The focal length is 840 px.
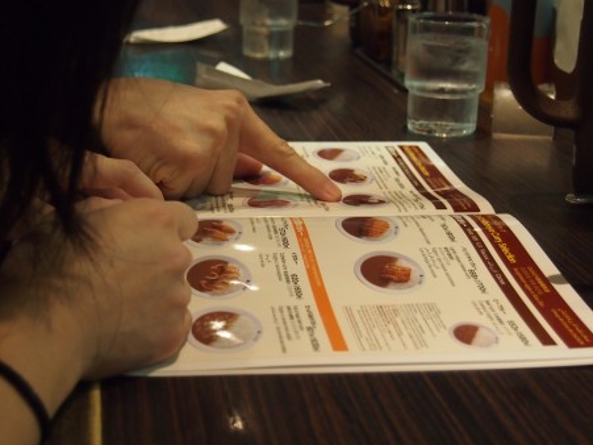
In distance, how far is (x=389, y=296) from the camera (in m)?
0.61

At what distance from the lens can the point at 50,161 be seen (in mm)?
482

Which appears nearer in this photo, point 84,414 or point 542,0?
point 84,414

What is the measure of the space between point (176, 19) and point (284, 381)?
1.34 metres

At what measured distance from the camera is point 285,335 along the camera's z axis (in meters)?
0.56

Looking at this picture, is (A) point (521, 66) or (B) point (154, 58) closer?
(A) point (521, 66)

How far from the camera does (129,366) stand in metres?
0.52

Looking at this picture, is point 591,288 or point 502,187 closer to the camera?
point 591,288

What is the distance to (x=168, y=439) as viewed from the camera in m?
0.47

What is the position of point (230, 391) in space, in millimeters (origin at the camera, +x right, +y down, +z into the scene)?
(-40, 102, 510)

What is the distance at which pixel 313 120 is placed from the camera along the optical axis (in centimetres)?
109

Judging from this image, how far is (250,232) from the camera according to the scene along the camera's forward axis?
705 millimetres

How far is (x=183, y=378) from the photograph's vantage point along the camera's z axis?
520 mm

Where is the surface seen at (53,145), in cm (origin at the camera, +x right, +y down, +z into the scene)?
(-14, -4, 48)

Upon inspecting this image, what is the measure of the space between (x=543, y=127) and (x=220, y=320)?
0.60m

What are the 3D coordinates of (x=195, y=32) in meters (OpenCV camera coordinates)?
(-0.18, -0.35, 1.54)

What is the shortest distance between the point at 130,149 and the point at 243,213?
0.40 feet

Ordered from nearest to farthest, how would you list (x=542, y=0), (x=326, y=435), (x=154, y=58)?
1. (x=326, y=435)
2. (x=542, y=0)
3. (x=154, y=58)

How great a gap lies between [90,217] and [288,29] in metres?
0.98

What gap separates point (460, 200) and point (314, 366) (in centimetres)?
33

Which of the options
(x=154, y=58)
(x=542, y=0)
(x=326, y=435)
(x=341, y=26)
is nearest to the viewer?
(x=326, y=435)

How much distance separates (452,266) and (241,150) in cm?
27

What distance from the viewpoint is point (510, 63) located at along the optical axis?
2.67ft
